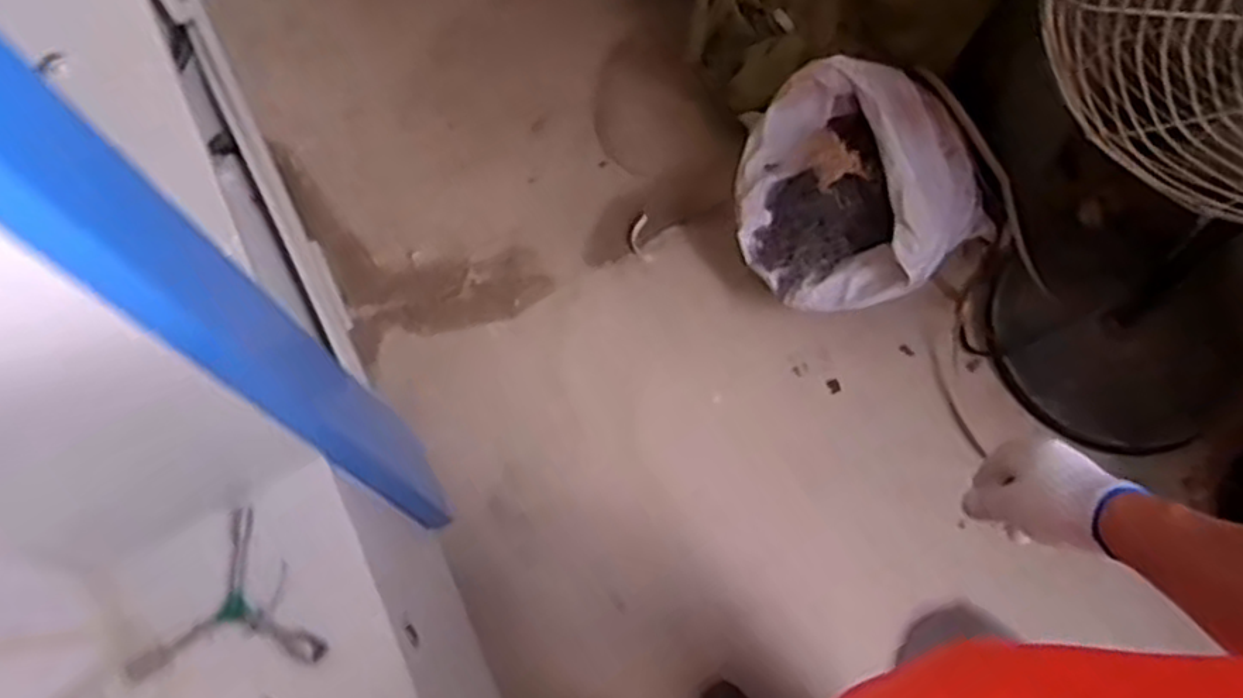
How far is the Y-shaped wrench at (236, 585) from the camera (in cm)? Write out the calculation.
Opposite edges: (128, 660), (321, 660)
True span across the line of sight ≈ 18.8 cm
Apparent span = 321 - 128 = 193 px
Focal length ≈ 940 px
Distance = focal length · true span / apparent span = 940 · 18.8 / 193 = 91.6 cm
